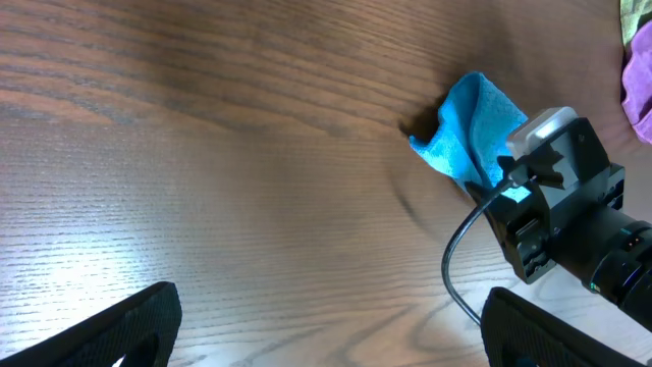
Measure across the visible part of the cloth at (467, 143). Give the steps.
Real span ≈ 10.6 cm
Opposite edges: (443, 173), (507, 97)
Span in pixels = √((507 - 443)² + (173 - 97)²) = 99 px
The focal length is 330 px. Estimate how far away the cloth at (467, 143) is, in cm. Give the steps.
Depth = focal length × real span / span in pixels = 330 × 10.6 / 99 = 35.3 cm
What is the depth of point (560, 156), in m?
0.214
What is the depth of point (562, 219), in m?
0.238
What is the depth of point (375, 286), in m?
0.340
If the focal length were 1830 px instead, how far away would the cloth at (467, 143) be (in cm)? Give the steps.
Depth = focal length × real span / span in pixels = 1830 × 10.6 / 99 = 195.9 cm
